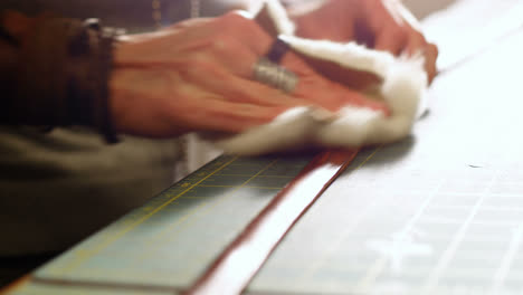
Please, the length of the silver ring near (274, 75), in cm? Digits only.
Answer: 2.3
